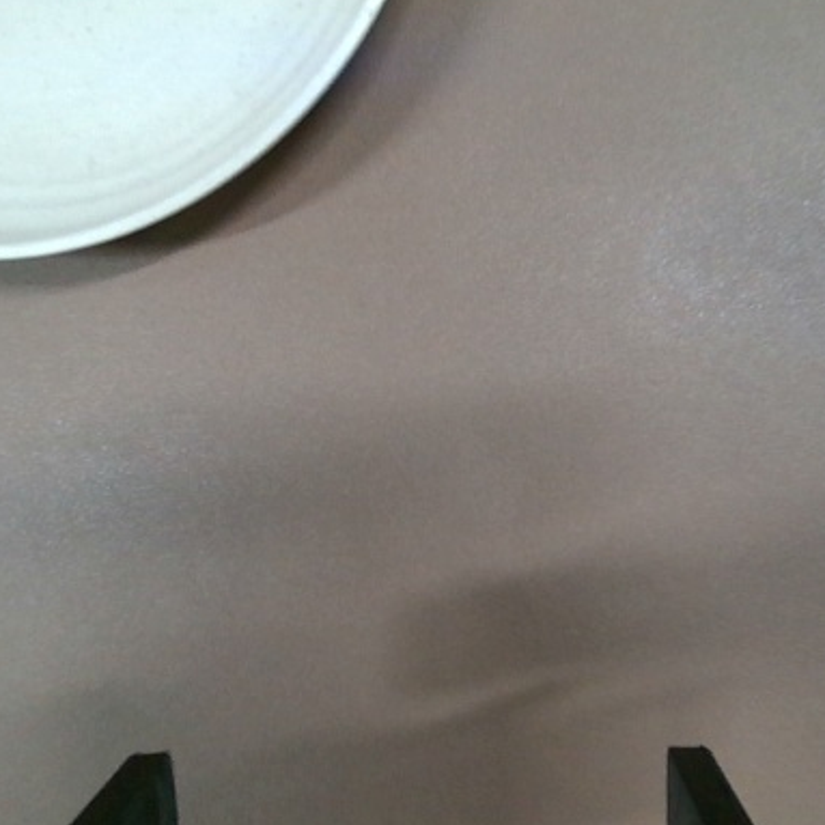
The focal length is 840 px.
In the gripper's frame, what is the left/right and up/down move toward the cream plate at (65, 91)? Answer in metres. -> You'd move 0.083 m left and 0.140 m up.
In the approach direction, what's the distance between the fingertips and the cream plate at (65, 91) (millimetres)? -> The cream plate at (65, 91): 43 mm.
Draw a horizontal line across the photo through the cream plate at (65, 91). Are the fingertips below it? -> Yes.
